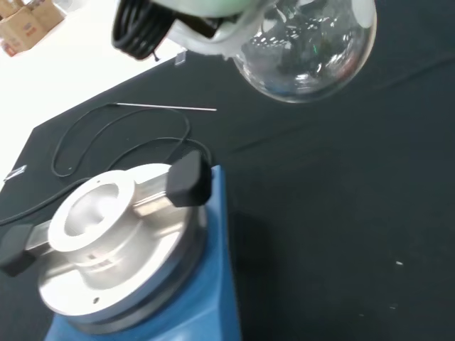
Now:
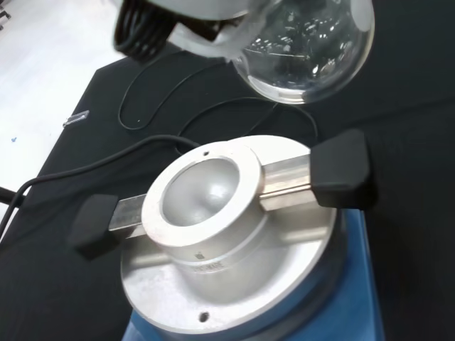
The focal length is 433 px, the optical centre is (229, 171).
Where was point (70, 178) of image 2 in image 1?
[9, 226]
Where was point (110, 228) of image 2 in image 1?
[26, 248]
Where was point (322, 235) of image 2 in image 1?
[179, 228]
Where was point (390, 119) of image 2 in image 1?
[264, 143]
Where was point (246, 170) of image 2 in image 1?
[123, 189]
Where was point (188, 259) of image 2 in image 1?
[84, 261]
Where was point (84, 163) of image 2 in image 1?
[22, 210]
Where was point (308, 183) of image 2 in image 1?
[165, 192]
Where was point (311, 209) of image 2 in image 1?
[174, 212]
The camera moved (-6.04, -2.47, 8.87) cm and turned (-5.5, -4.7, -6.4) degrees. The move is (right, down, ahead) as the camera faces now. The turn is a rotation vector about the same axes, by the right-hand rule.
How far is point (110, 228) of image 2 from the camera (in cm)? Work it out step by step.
Match in image 1: (26, 248)
Lens distortion: small
Without the rotation = (26, 248) rotated by (5.5, 4.7, 6.4) degrees = (65, 184)
Disparity in x = 65 - 110 = -45 px
Pixels from centre = 65 - 229 = -164 px
Depth = (focal length · move right - pixels from centre · move ahead) / disparity = (433 · (-6.04) - (-164) · 8.87) / (-45) = (-2615.32 - (-1454.68)) / (-45) = -1160.64 / (-45) = 25.8 cm
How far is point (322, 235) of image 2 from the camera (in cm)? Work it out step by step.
Match in image 1: (179, 228)
Lens distortion: small
Without the rotation = (179, 228) rotated by (5.5, 4.7, 6.4) degrees = (211, 182)
Disparity in x = 211 - 322 = -111 px
Pixels from centre = 211 - 229 = -18 px
Depth = (focal length · move right - pixels from centre · move ahead) / disparity = (433 · (-6.04) - (-18) · 8.87) / (-111) = (-2615.32 - (-159.66)) / (-111) = -2455.66 / (-111) = 22.1 cm
